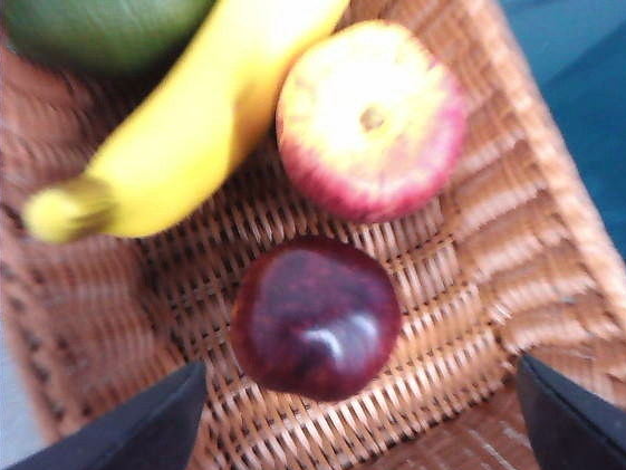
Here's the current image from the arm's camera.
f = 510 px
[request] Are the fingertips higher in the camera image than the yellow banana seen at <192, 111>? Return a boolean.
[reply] False.
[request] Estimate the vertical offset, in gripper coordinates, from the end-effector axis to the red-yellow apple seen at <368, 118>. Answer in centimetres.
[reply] 5.3 cm up.
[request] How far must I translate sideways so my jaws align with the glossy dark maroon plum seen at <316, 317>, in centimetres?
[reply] 1.6 cm left.
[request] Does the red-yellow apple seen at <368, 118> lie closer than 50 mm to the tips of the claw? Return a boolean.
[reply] False
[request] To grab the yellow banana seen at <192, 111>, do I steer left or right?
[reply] Left.
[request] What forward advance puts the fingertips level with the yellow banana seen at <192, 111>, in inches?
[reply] 3.2 in.
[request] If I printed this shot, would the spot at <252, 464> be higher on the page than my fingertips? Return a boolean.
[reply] False.
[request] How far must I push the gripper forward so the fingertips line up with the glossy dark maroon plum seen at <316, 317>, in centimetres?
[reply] 3.7 cm.
